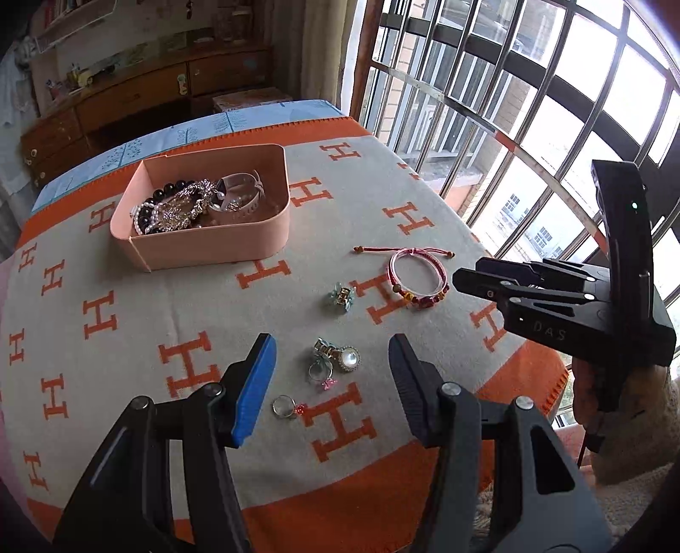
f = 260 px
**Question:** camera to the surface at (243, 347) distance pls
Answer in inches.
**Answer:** ~7.2 inches

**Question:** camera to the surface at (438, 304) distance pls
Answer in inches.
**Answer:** ~9.0 inches

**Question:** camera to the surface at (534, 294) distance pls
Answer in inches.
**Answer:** ~4.9 inches

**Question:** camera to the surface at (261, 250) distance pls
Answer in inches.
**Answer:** ~8.7 inches

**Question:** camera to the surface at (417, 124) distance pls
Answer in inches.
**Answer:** ~45.4 inches

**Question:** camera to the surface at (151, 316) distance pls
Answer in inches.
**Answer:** ~7.2 inches

